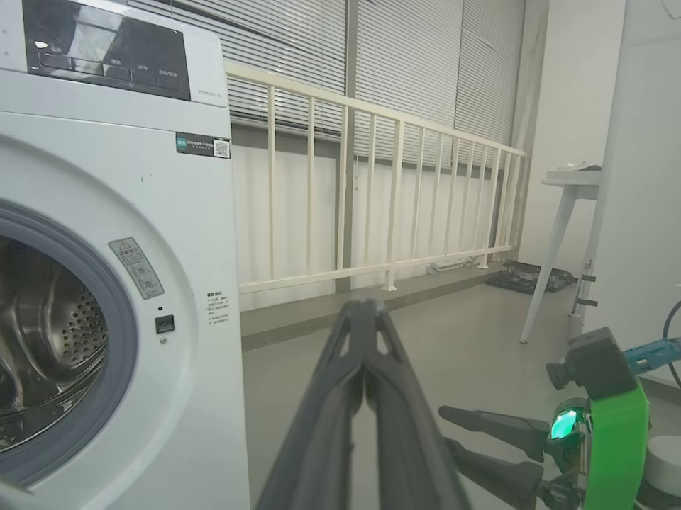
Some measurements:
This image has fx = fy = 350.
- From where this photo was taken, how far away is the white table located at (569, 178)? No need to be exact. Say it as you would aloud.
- one hundred sixteen centimetres
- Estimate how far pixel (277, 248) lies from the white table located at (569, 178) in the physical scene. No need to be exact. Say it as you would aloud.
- one hundred twelve centimetres
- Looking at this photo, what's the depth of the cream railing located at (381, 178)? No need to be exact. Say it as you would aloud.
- one hundred sixty-one centimetres
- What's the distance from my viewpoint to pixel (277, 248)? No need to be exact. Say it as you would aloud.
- one hundred forty-eight centimetres
